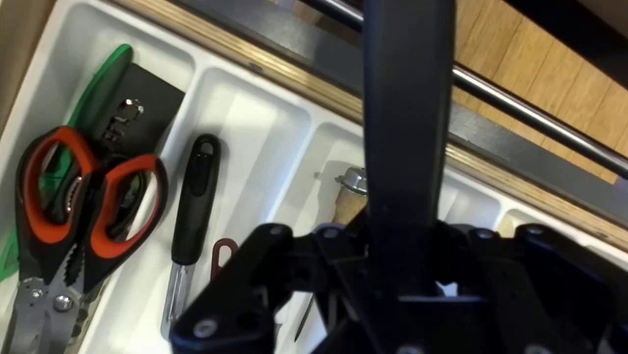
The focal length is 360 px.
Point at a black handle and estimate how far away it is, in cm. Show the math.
Position in the image: (195, 202)
Opposite edges: (183, 265), (209, 134)
Size in the image = √((209 − 183)² + (265 − 134)²) = 134 px
True size ≈ 11.5 cm
Distance = focal length × true size ÷ size in the image = 360 × 11.5 ÷ 134 = 30.9 cm
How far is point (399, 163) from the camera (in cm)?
11.2
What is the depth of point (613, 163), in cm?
29.4
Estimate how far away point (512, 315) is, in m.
0.079
